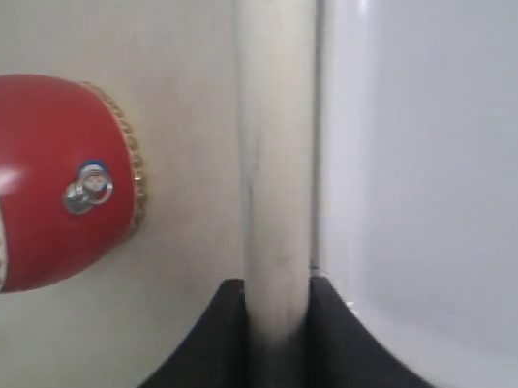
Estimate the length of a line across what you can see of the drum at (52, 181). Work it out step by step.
Actual size ≈ 12.6 cm
Endpoints: (52, 77), (52, 283)
Apparent size = 283 − 77 = 206 px
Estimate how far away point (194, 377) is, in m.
0.076
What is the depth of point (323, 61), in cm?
20.0
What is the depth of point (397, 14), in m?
0.182
